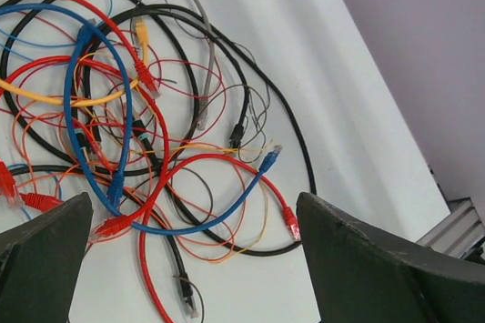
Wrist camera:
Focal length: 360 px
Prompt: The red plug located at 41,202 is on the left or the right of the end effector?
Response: In the photo, the red plug located at 41,202 is found to the left of the gripper.

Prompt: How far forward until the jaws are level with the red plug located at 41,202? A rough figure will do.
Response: The remaining forward travel before the fingers are even with the red plug located at 41,202 is 3 inches.

